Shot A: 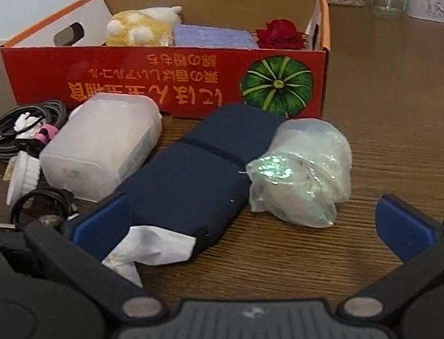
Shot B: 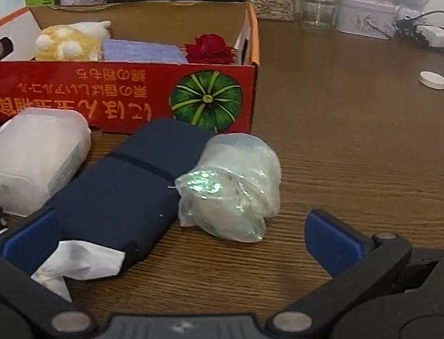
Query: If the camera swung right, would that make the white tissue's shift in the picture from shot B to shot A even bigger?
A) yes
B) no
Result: B
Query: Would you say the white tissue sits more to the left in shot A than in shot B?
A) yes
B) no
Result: B
